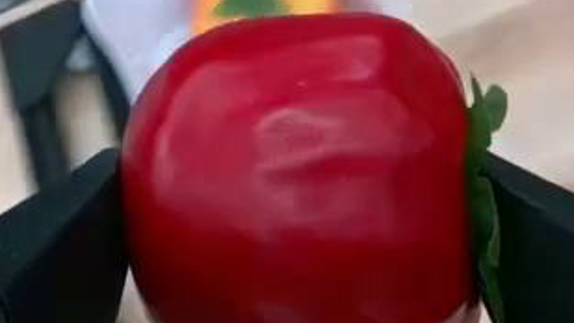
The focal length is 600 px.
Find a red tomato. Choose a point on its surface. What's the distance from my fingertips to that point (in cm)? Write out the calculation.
Where the fingertips would meet: at (295, 182), depth ≈ 11.0 cm
Red tomato: at (294, 145), depth ≈ 8.2 cm
Ahead = object depth - fingertip depth = 8.2 - 11.0 = -2.8 cm
Right of the fingertips ≈ -0.3 cm
Down from the fingertips ≈ -1.0 cm
Total distance = √(ahead² + right² + down²) = √((-2.8)² + (-0.3)² + (-1.0)²) = 3.0 cm
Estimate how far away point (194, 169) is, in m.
0.085
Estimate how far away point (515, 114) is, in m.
0.331
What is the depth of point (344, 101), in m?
0.084
